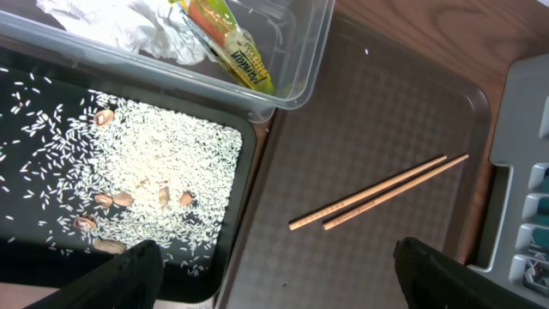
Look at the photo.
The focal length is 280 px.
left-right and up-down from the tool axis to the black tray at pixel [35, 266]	22cm left, 13cm down.
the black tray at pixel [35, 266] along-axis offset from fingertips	11cm.
